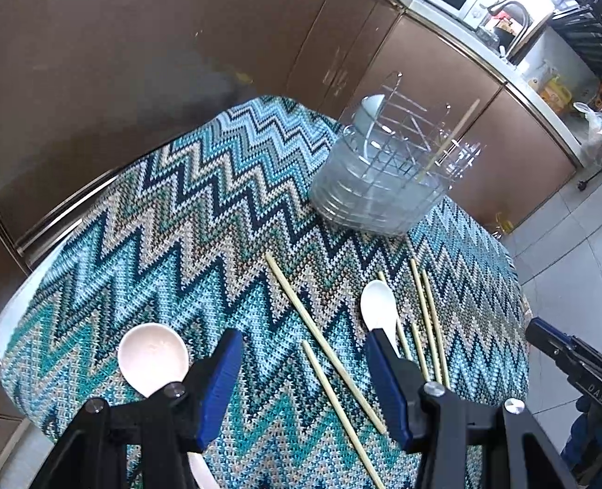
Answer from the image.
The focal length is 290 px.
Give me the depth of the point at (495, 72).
That's 27.7 in.
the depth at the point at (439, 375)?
I'd say 10.0 in.
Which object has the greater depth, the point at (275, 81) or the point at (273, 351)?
The point at (275, 81) lies farther out.
